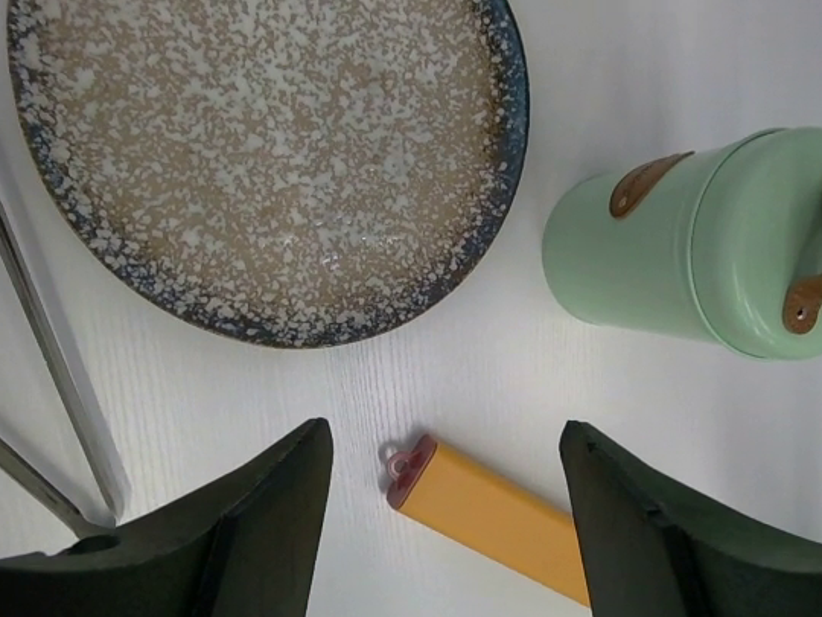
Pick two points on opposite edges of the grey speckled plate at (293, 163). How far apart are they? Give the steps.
True size ≈ 25.9 cm
Edge pixels: (38, 167), (521, 167)
Apparent size = 521 − 38 = 483 px
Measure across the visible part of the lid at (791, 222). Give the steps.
True size ≈ 10.3 cm
Edge pixels: (791, 130), (791, 358)
Apparent size = 358 − 130 = 228 px
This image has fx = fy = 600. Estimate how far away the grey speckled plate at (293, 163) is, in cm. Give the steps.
Distance from the camera = focal length × true size / apparent size = 600 × 25.9 / 483 = 32.2 cm
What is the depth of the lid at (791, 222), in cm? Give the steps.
Distance from the camera = focal length × true size / apparent size = 600 × 10.3 / 228 = 27.1 cm
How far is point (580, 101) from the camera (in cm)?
39.7
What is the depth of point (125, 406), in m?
0.334
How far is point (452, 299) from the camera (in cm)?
38.9
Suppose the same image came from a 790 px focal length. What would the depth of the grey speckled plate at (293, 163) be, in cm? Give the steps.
Distance from the camera = focal length × true size / apparent size = 790 × 25.9 / 483 = 42.4 cm
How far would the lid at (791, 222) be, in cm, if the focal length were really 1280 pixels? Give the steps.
Distance from the camera = focal length × true size / apparent size = 1280 × 10.3 / 228 = 57.8 cm
